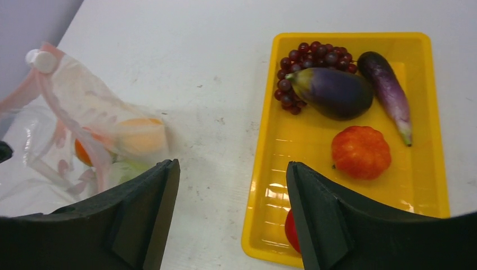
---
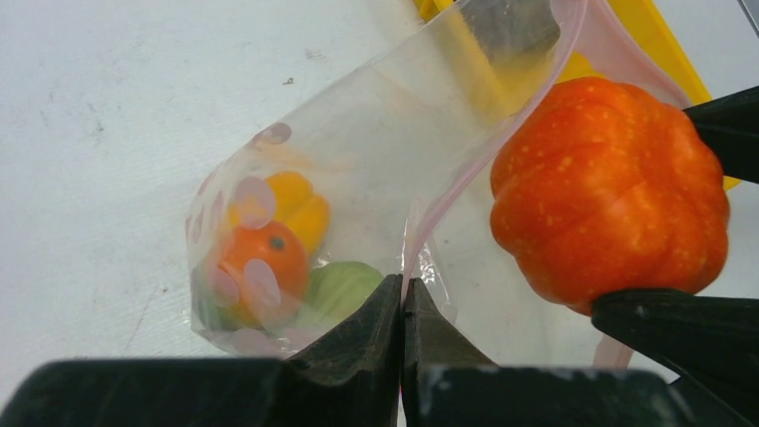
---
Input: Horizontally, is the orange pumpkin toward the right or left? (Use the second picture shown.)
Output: right
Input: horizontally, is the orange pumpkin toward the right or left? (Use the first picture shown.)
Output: right
